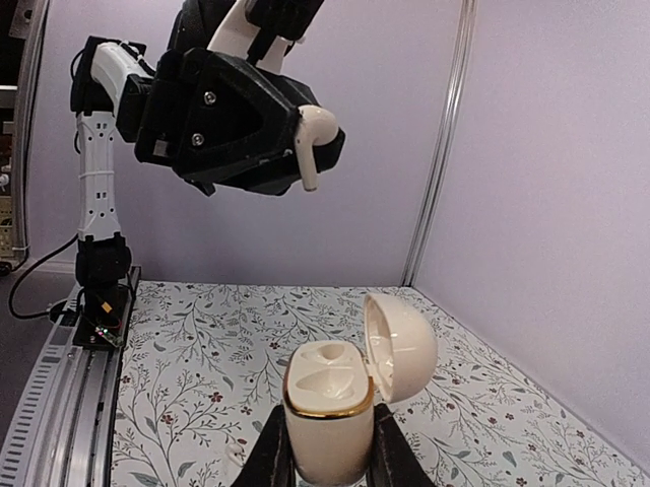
Please report the distance between the lens and the spot at [359, 275]. Roughly is fine. Don't use digits.
Answer:
ninety-five centimetres
what is distance of the spot at [604, 233] to the camera
Roughly is fine. Don't use digits.
Answer:
forty-nine centimetres
Depth ordering question: the spot at [547, 331] in front of the spot at [378, 278] relative to the camera? (yes/no)
Answer:
yes
What depth would a depth sensor at the camera report for the spot at [364, 29]? Roughly is fine. Don't use digits.
Answer:
seventy-two centimetres
Answer this for the image: the spot at [73, 457] closer to the camera than the spot at [107, 348]? (yes/no)
Answer:
yes
